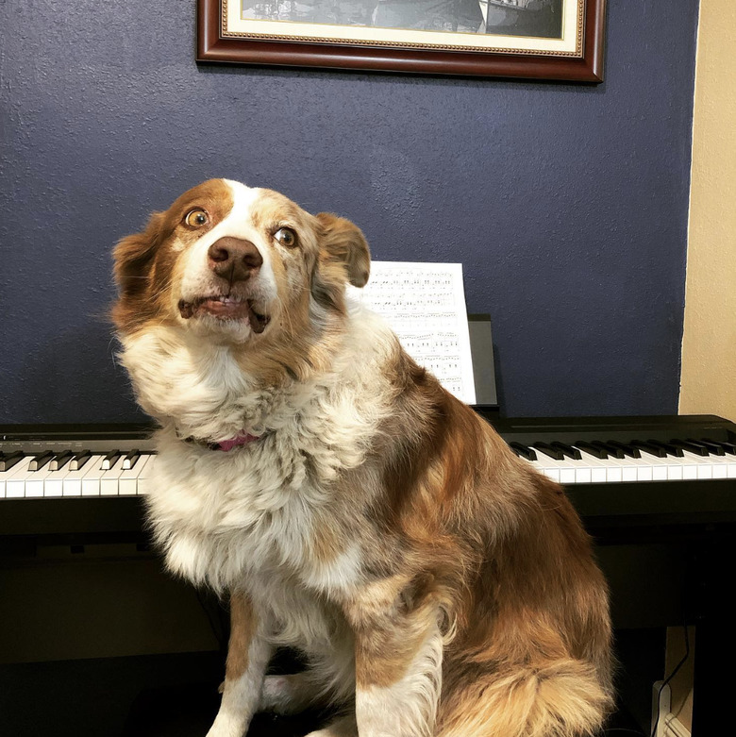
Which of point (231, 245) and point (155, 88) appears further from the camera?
point (155, 88)

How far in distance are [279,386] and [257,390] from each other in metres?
0.04

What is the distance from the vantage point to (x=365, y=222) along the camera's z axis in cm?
208

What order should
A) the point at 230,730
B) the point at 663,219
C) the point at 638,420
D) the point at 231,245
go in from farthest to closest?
the point at 663,219 → the point at 638,420 → the point at 230,730 → the point at 231,245

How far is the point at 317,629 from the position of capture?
1.20 meters

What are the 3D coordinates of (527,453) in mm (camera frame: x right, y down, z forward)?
(373, 198, 1556)

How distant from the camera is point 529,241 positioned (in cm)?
215

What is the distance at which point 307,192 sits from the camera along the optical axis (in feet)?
6.75

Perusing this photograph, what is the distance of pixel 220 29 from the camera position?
1.92 m

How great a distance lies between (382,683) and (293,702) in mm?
381

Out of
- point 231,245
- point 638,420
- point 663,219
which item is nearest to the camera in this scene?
point 231,245

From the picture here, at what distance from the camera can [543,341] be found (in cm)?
218

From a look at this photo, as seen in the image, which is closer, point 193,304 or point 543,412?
point 193,304

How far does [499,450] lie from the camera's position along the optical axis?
1.29 meters

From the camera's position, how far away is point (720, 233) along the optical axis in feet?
6.53

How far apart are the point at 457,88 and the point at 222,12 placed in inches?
28.7

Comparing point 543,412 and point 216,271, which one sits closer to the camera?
point 216,271

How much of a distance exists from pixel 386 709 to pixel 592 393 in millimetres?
1402

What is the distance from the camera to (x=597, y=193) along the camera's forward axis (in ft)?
7.09

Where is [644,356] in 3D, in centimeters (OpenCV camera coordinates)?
(92, -4, 221)

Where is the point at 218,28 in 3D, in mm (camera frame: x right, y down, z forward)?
(-430, -977, 1920)

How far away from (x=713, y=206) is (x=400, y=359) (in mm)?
1348

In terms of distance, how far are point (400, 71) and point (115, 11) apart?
0.84 meters
